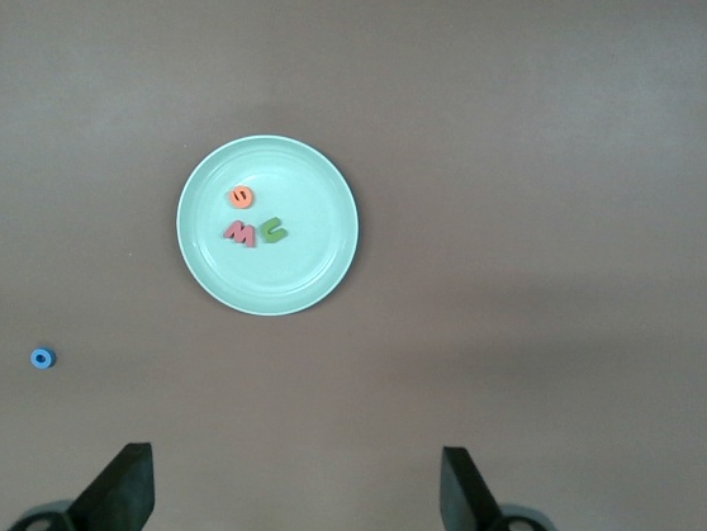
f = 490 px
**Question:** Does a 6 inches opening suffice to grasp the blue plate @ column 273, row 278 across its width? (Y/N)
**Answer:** N.

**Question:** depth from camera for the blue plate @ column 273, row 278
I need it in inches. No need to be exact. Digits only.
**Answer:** 22

